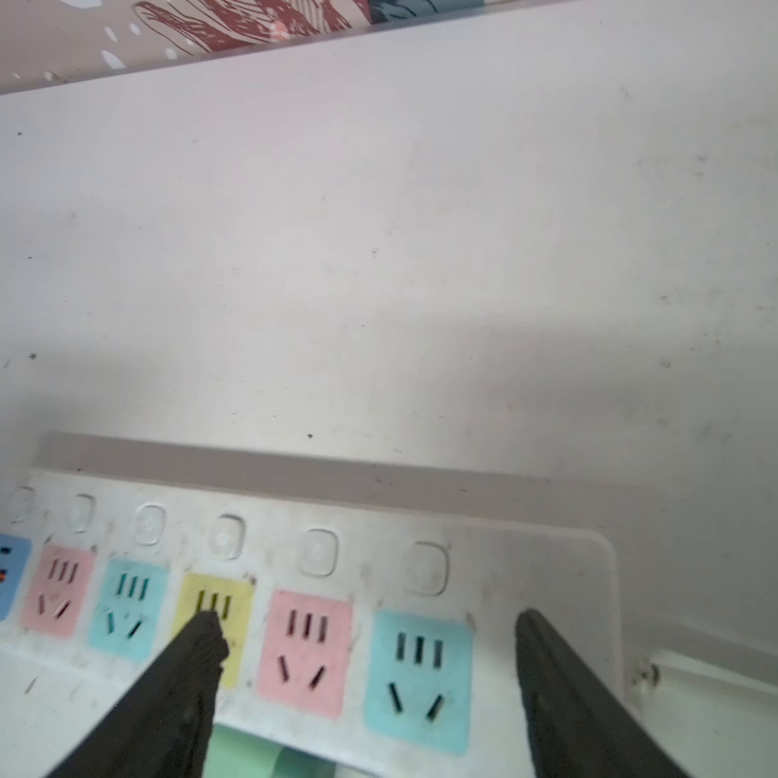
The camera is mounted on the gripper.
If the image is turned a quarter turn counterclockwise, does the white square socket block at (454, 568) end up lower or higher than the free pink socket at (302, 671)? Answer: higher
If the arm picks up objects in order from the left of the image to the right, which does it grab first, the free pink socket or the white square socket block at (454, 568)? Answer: the free pink socket
